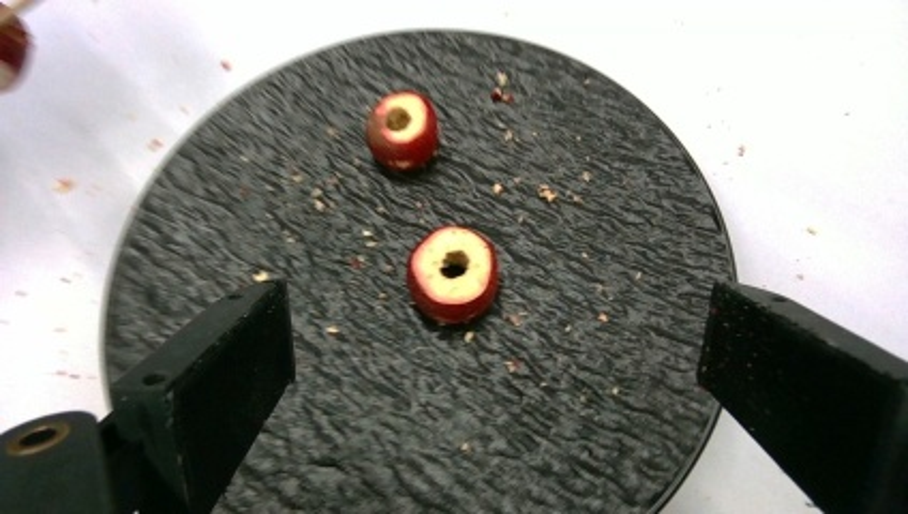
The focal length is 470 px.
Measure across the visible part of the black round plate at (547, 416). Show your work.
True size ≈ 20.7 cm
Edges: (116, 271), (733, 271)
Size in pixels = 733 - 116 = 617 px
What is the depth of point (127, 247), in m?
0.164
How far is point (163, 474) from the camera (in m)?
0.057
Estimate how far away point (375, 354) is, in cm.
15.6
